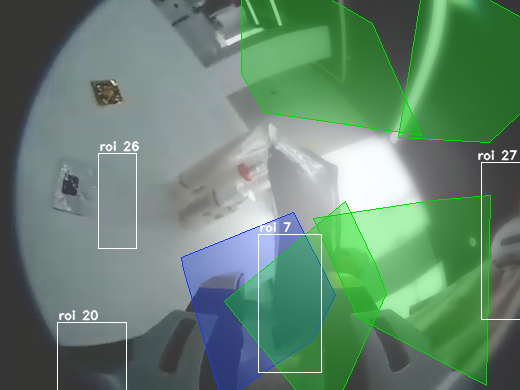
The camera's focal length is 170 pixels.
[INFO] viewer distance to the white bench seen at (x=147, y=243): 17 cm
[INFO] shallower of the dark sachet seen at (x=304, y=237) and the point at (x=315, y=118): The dark sachet seen at (x=304, y=237)
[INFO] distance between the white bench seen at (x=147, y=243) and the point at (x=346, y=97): 335 cm
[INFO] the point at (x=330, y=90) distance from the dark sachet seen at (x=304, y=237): 337 cm
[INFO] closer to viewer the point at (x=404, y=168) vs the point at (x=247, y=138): The point at (x=247, y=138)
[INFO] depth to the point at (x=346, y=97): 252 cm
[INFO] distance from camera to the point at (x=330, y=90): 261 cm
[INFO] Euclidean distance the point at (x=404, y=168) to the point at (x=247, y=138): 273 cm
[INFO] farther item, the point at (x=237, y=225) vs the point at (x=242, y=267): The point at (x=237, y=225)
